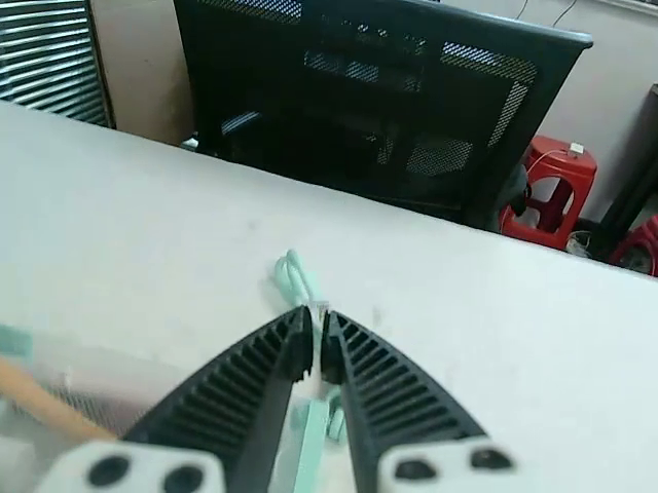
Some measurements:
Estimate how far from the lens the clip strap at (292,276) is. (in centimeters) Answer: 33.3
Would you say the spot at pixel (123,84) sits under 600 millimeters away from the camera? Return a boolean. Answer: False
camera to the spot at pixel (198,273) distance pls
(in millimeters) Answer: 322
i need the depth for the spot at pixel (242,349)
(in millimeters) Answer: 113
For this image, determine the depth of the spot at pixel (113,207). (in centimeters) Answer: 36.1
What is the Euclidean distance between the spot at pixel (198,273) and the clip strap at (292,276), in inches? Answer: 2.5
